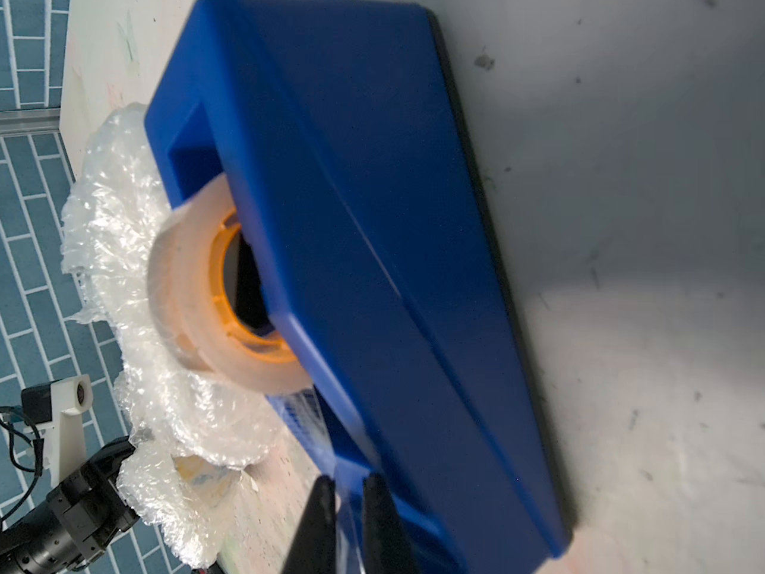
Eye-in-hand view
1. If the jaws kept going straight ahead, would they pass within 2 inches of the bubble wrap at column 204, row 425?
no
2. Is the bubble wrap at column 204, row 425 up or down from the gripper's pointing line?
down
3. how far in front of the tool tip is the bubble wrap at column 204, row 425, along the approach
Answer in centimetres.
5.9 centimetres
